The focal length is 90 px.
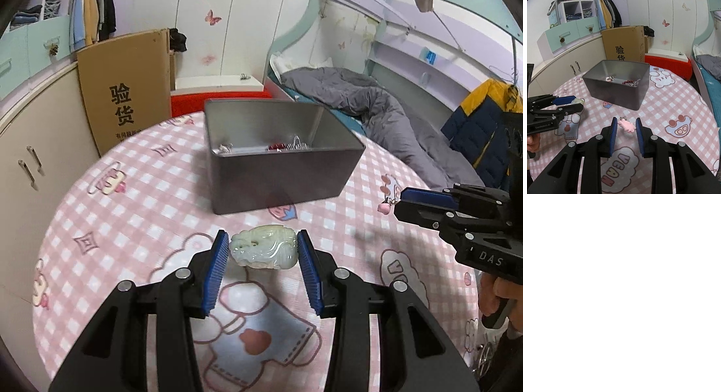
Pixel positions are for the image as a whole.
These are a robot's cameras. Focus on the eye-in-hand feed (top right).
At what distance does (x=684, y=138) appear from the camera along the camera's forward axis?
0.137 meters

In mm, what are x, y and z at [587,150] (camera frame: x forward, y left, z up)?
(59, 29, -42)

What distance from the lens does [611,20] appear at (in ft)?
3.163

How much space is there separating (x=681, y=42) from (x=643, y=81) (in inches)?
61.67

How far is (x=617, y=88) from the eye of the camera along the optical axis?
172 mm

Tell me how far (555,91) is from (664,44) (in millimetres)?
1641

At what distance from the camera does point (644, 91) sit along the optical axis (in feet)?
0.668

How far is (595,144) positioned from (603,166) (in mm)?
99

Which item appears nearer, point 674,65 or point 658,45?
point 674,65

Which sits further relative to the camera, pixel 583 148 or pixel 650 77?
pixel 650 77

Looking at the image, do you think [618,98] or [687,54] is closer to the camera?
[618,98]

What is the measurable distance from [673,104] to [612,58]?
1.093m

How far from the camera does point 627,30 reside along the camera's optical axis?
2.537 ft

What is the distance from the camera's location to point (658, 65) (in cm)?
126.7

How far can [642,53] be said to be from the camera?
1067 millimetres

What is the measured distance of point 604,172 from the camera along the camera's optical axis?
115mm

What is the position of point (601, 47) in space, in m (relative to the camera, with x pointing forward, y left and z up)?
(1.006, 0.286, 0.621)
